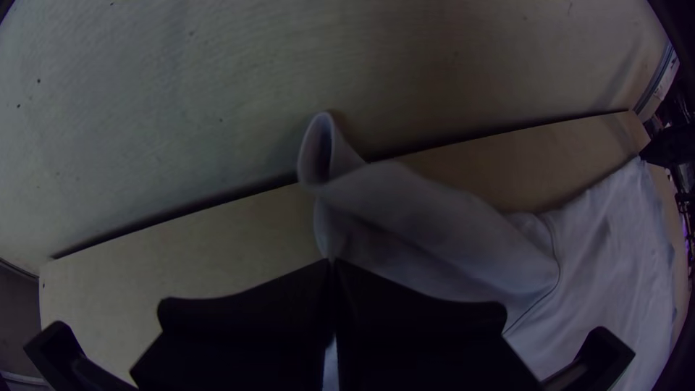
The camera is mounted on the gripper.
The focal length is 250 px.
- Depth estimate for the sleeve at (434, 216), please.
- 13.4 centimeters
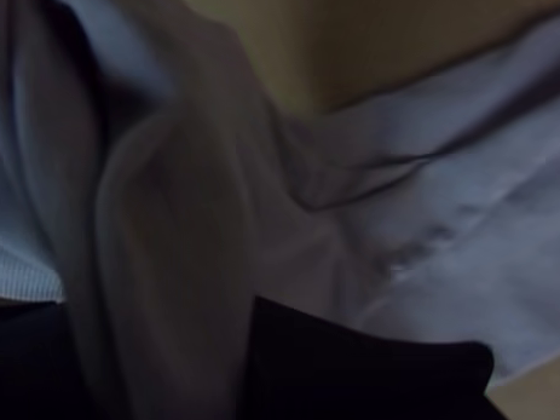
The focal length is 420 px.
- Depth estimate for the spot at pixel (440, 255), please.
- 24.0 centimeters
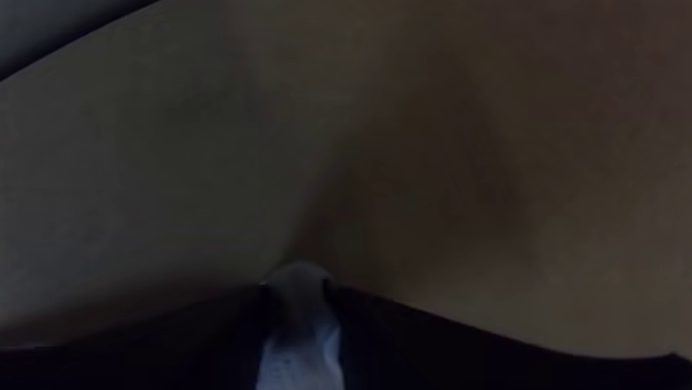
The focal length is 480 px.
- Depth estimate for the spot at pixel (125, 302), please.
- 11.6 centimeters
